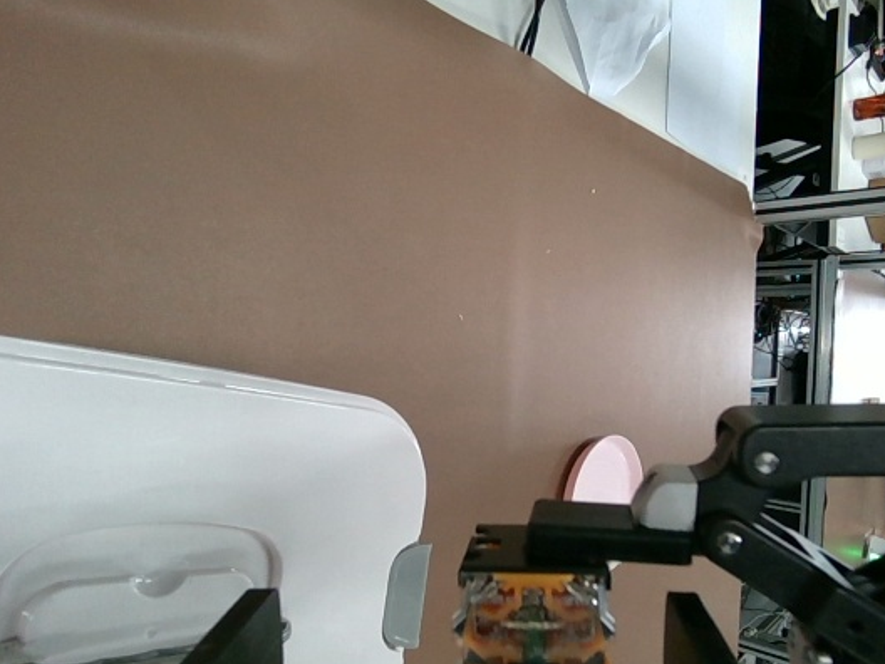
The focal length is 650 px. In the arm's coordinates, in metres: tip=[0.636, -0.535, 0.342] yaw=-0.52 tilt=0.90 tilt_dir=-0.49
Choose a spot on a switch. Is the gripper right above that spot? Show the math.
Switch: pixel (532, 641)
Going straight down, the gripper lands at: (152, 512)
Gap right in the picture: about 0.023 m
Gap up in the picture: about -0.012 m
Picture right, in the arm's axes = (cos(yaw), sin(yaw)) = (cos(-0.52), sin(-0.52)) = (0.868, -0.497)
Picture up, in the arm's axes = (-sin(yaw), cos(yaw)) = (0.497, 0.868)
Move = gap right * picture right + gap up * picture up = 0.023 * (0.868, -0.497) + (-0.012) * (0.497, 0.868) = (0.014, -0.022) m
Goal = tip + move = (0.636, -0.535) + (0.014, -0.022) = (0.650, -0.557) m
Length of the move = sqrt(0.014^2 + (-0.022)^2) = 0.026 m
Lined up (within 0.02 m)? 0.026 >= 0.02, so no
